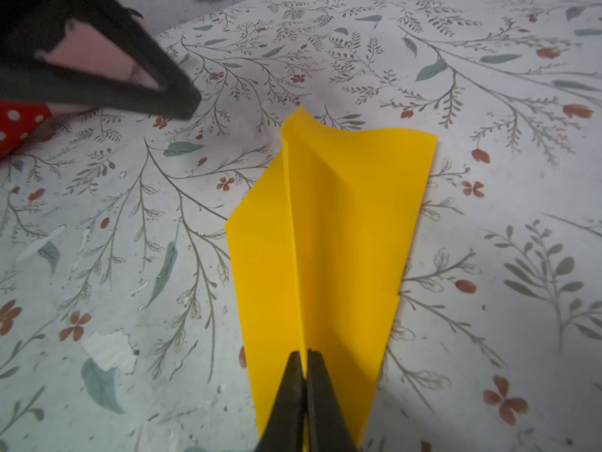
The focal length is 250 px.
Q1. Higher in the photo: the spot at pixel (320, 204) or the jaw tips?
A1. In the photo, the spot at pixel (320, 204) appears higher than the jaw tips.

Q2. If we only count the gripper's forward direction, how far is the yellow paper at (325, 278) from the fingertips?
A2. Estimated 3.2 cm.

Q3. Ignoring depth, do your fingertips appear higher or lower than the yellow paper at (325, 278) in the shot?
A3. In the shot, the fingertips appear lower than the yellow paper at (325, 278).

